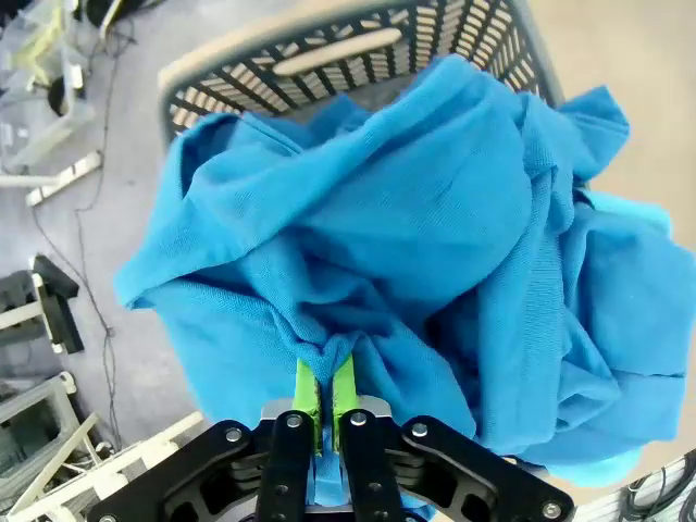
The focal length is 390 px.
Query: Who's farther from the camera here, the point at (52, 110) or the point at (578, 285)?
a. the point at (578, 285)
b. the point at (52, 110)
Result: b. the point at (52, 110)
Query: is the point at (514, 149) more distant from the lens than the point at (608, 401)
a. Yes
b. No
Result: b. No
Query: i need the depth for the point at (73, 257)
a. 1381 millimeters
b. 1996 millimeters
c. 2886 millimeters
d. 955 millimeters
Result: a. 1381 millimeters
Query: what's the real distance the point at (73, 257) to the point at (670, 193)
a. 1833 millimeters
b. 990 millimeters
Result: a. 1833 millimeters
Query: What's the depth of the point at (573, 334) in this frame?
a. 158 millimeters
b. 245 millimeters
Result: a. 158 millimeters
